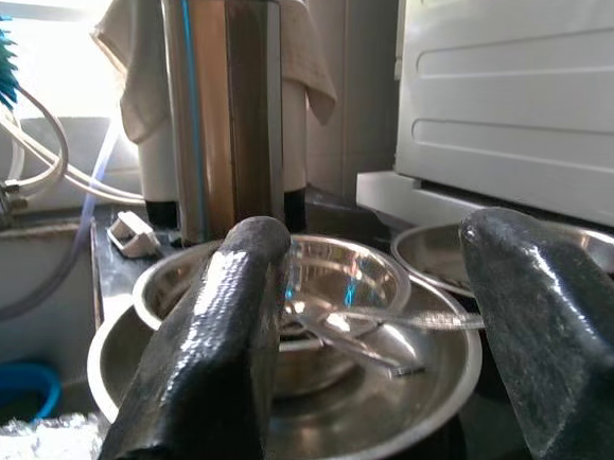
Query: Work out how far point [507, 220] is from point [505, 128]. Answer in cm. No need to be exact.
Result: 41 centimetres
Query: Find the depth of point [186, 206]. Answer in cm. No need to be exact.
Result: 40 centimetres
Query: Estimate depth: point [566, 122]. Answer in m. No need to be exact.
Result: 0.39 metres
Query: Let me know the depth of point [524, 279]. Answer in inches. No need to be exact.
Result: 3 inches
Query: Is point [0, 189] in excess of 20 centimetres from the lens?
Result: yep
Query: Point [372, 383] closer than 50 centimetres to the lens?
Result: yep
